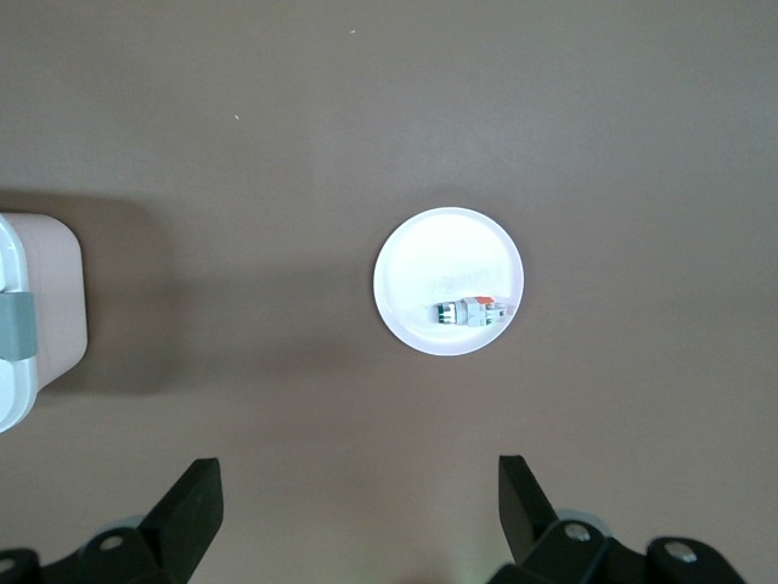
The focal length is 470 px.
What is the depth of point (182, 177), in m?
0.56
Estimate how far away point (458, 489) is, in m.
0.65
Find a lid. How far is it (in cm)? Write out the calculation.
Pixel: (17, 309)
Endpoints: (18, 237), (18, 421)
Span in pixels = 421 − 237 = 184 px
Actual span ≈ 18.2 cm
Distance from the camera = focal length × actual span ÷ span in pixels = 470 × 18.2 ÷ 184 = 46.5 cm
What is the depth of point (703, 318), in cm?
61.3
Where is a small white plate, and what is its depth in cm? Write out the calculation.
Pixel: (450, 254)
Endpoints: (415, 348), (482, 214)
Span in pixels = √((482 − 415)² + (348 − 214)²) = 150 px
Actual span ≈ 18.6 cm
Distance from the camera = focal length × actual span ÷ span in pixels = 470 × 18.6 ÷ 150 = 58.3 cm
